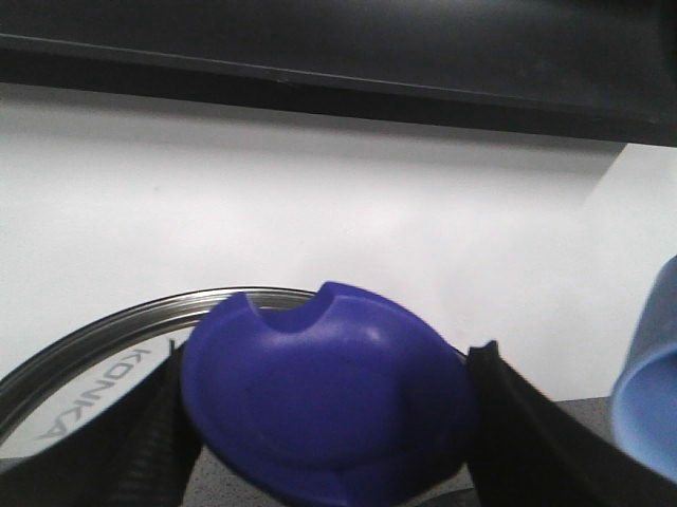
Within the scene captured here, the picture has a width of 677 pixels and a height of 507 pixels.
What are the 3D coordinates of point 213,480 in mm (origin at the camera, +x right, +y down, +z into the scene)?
(-97, 191, 405)

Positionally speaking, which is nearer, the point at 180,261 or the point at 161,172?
the point at 161,172

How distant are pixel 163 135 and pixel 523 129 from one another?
22.3 centimetres

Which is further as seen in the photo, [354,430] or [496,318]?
[496,318]

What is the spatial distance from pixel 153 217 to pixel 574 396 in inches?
18.72

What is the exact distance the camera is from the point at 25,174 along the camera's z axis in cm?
31.3

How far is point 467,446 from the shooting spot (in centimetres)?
10.5

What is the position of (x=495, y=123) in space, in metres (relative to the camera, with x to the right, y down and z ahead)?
(0.094, -0.066, 0.316)

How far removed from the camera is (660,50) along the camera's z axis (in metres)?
0.351

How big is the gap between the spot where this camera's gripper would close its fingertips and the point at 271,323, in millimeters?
19

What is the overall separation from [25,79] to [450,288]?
338 mm

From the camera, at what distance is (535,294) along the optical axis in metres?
0.478

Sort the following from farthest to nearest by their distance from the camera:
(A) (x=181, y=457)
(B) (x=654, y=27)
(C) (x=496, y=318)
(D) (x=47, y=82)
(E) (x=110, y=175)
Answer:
(C) (x=496, y=318) > (B) (x=654, y=27) > (E) (x=110, y=175) > (D) (x=47, y=82) > (A) (x=181, y=457)

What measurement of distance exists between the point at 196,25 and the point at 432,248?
0.249m

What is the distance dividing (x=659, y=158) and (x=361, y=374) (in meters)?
0.431

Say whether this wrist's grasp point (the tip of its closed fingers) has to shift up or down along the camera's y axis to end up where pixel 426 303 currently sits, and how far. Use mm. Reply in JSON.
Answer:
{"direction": "down", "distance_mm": 28}

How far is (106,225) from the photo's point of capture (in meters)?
0.340

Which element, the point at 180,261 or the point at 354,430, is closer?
the point at 354,430

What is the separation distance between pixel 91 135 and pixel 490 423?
0.290m

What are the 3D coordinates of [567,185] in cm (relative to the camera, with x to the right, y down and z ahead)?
(18.6, -3.9, 42.9)

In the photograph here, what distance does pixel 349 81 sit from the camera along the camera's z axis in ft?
0.895

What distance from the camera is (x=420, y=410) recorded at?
10.9cm

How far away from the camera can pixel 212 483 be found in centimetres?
40.4

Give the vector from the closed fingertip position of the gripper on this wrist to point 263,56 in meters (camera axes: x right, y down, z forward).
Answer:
(-0.037, -0.121, 0.145)

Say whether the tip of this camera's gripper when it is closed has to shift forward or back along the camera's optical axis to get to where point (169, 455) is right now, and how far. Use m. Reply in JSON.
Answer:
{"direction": "back", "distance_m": 0.022}

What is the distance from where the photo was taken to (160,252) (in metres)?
0.359

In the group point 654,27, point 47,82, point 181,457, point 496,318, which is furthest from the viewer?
point 496,318
